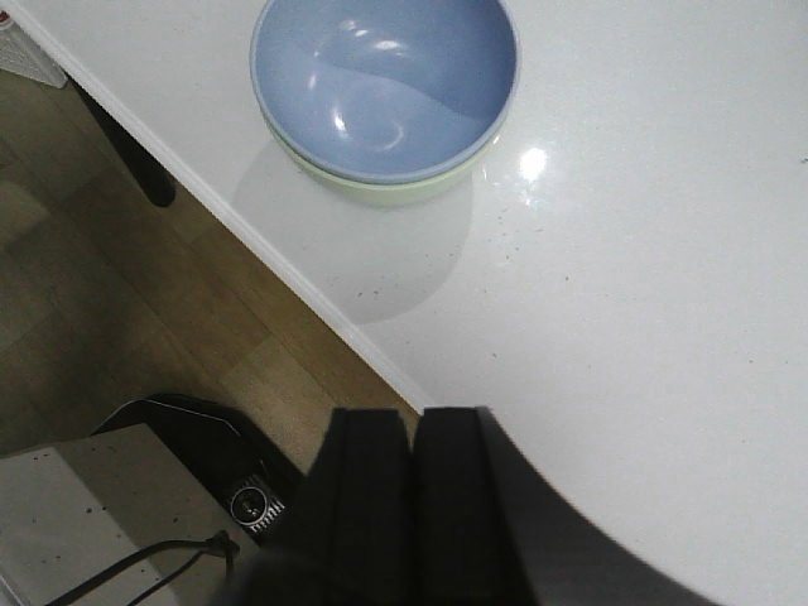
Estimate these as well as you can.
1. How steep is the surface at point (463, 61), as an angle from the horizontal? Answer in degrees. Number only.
58
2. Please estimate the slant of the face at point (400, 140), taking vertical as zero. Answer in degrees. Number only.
86
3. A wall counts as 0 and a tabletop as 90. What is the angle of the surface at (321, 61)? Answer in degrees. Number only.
36
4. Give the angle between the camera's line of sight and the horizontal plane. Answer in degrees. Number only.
71
